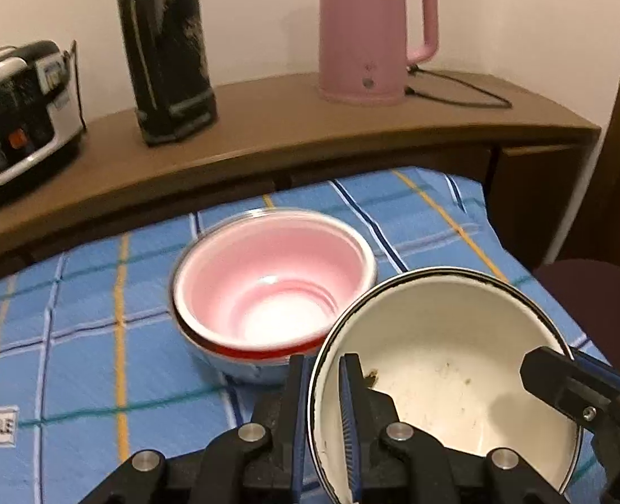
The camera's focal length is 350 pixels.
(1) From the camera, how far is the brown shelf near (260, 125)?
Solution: 429 mm, roughly.
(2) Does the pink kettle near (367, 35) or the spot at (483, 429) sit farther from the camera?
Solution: The pink kettle near (367, 35), I'd say.
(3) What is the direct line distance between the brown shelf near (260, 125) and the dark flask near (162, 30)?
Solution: Somewhere around 184 mm.
